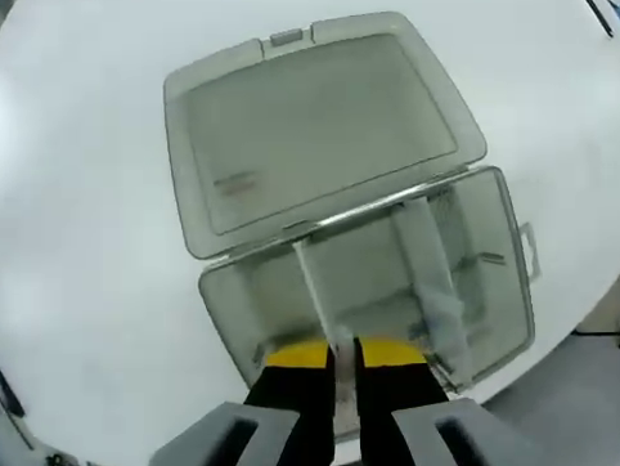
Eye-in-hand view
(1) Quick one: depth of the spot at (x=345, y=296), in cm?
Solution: Approximately 16.4 cm.
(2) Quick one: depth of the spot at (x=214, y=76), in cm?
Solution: Approximately 14.1 cm.
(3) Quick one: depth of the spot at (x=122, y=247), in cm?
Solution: Approximately 16.3 cm.
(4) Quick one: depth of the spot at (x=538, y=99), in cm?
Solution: Approximately 15.7 cm.
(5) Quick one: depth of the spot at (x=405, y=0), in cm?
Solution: Approximately 15.4 cm.
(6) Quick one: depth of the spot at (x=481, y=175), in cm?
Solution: Approximately 12.3 cm.
